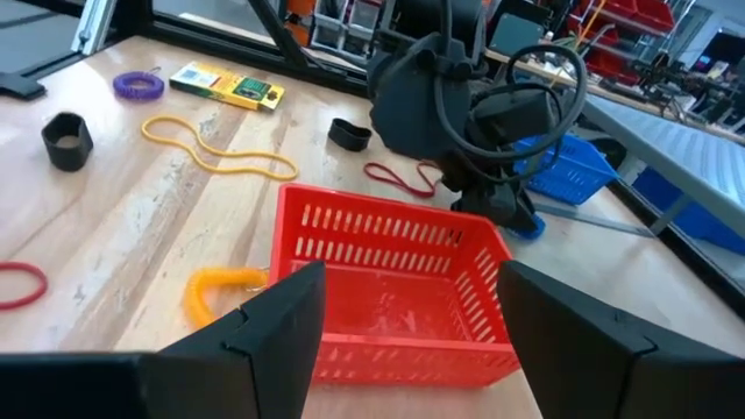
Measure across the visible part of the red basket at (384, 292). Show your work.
Actual span ≈ 11.3 cm
Opposite edges: (392, 384), (396, 202)
Apparent span = √((396 - 392)² + (384 - 202)²) = 182 px
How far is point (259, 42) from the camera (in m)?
0.587
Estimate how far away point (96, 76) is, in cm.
39.2
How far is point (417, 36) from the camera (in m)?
0.286
